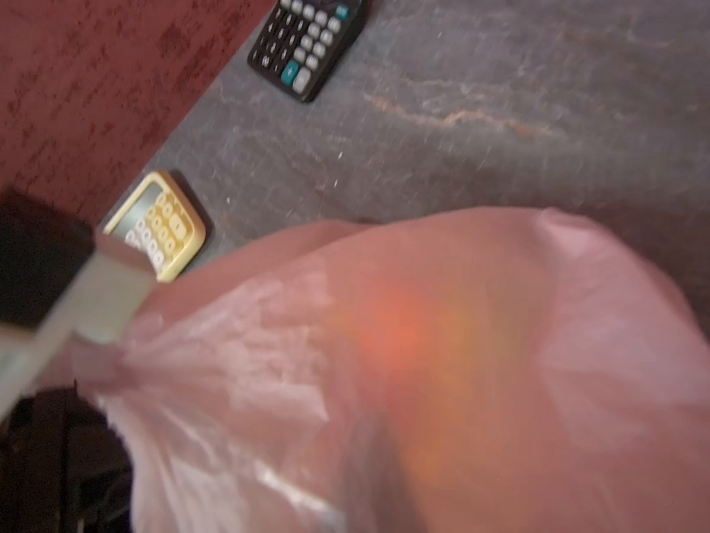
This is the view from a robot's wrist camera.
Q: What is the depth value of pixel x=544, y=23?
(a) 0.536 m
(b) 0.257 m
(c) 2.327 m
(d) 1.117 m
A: (b)
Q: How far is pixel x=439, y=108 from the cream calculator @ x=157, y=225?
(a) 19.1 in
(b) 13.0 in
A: (b)
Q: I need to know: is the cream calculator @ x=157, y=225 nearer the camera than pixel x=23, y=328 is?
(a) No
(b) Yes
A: (a)
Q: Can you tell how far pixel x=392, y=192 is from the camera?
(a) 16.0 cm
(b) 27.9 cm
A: (b)
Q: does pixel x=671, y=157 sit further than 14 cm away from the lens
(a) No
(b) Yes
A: (b)
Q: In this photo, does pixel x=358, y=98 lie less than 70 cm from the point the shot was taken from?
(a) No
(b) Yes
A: (b)
